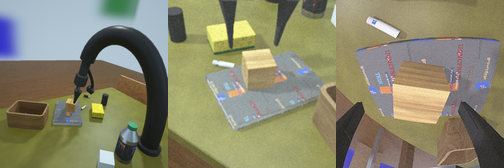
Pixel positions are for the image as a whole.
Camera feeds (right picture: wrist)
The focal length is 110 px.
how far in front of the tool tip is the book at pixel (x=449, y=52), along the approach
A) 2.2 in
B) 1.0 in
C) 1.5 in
A) 2.2 in
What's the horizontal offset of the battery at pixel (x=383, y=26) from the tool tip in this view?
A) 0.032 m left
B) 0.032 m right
A) 0.032 m left
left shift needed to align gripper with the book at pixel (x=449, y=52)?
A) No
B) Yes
A) No
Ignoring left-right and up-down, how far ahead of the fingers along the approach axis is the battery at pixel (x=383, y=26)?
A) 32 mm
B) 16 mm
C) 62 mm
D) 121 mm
C) 62 mm
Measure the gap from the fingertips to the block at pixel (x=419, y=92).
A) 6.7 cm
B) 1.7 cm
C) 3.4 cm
B) 1.7 cm
